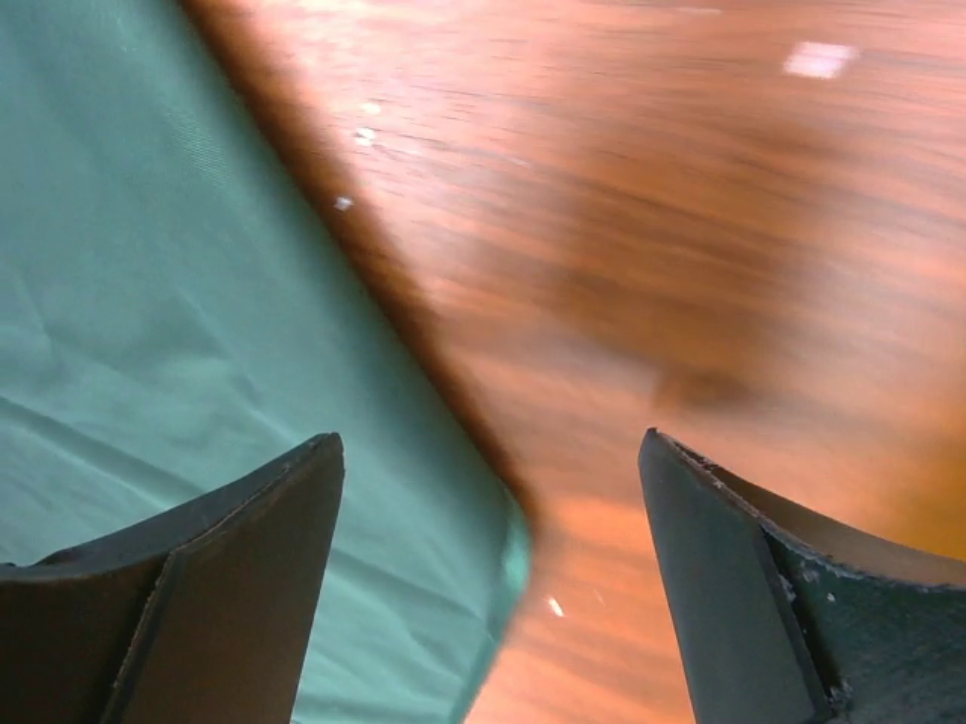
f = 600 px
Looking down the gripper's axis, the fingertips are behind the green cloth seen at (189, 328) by 5.6 cm.
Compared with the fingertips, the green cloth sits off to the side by 10.1 cm to the left.
